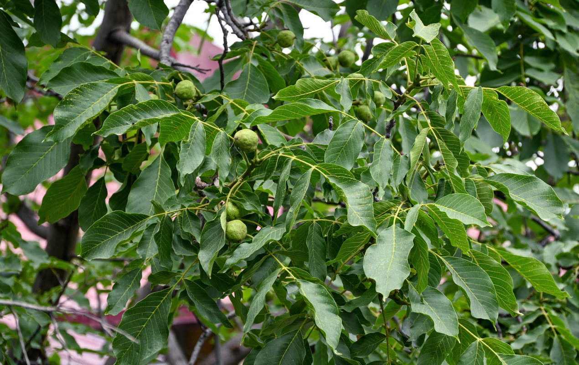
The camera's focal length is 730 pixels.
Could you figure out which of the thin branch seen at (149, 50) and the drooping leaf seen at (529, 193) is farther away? Comparing the drooping leaf seen at (529, 193) and the thin branch seen at (149, 50), the more distant object is the thin branch.
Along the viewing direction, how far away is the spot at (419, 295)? In camera coordinates, the spot at (419, 295) has a depth of 0.926 metres.
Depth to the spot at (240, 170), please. The photo places the spot at (240, 170) at a depth of 1.092 metres.
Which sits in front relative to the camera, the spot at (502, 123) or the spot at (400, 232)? Comparing the spot at (502, 123) and the spot at (400, 232), the smaller distance from the camera belongs to the spot at (400, 232).
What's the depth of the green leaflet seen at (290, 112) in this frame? The green leaflet seen at (290, 112) lies at roughly 1.001 metres from the camera.
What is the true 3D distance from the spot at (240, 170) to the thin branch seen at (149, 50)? The vector from the spot at (240, 170) to the thin branch seen at (149, 50) has a length of 0.637 metres.
